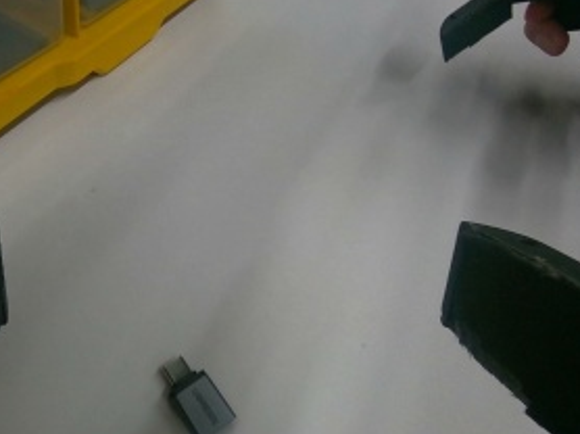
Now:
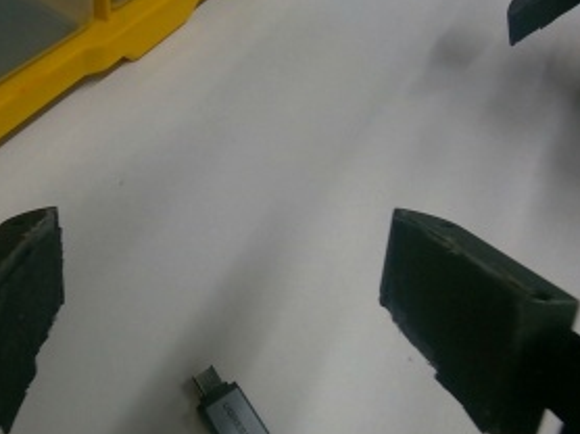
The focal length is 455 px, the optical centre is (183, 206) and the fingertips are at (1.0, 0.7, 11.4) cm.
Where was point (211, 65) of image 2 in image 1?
[177, 79]
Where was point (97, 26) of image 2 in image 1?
[67, 42]
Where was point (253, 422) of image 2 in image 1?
[220, 406]
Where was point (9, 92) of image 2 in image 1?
out of view
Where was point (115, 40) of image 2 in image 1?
[85, 56]
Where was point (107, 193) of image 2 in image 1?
[78, 200]
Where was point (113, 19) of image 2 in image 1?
[83, 36]
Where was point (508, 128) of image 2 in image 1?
[447, 136]
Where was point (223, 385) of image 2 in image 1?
[191, 374]
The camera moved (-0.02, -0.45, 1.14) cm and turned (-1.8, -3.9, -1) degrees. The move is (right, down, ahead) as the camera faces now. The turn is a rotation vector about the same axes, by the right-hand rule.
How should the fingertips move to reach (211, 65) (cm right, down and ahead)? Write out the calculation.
Match in image 1: (177, 79)
Lens distortion: small
Corrected for the turn = (177, 79) rotated by (1.8, 3.9, 1) degrees = (210, 63)
Parallax in y = 63 - 65 = -2 px, too small to triangulate
Depth by eye ≈ 24.6 cm
Right of the camera = (x - centre x) × depth / focal length = (211 - 183) × 24.6 / 455 = 1.5 cm
Down from the camera = (y - centre y) × depth / focal length = (65 - 206) × 24.6 / 455 = -7.6 cm
Offset = (right, down, depth) - fingertips = (1.5, -7.6, 24.6) - (1.0, 0.7, 11.4) = (0.5, -8.3, 13.2) cm
Is that point where the fingertips would close? no
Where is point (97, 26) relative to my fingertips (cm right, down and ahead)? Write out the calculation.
Match in image 1: (67, 42)
Lens distortion: small
Corrected for the turn = (67, 42) rotated by (1.8, 3.9, 1) degrees = (101, 26)
Parallax in x = 101 - 97 = 4 px, too small to triangulate
Depth by eye ≈ 20.8 cm
Right of the camera = (x - centre x) × depth / focal length = (97 - 183) × 20.8 / 455 = -3.9 cm
Down from the camera = (y - centre y) × depth / focal length = (26 - 206) × 20.8 / 455 = -8.2 cm
Offset = (right, down, depth) - fingertips = (-3.9, -8.2, 20.8) - (1.0, 0.7, 11.4) = (-4.9, -8.9, 9.4) cm
Is that point where the fingertips would close? no
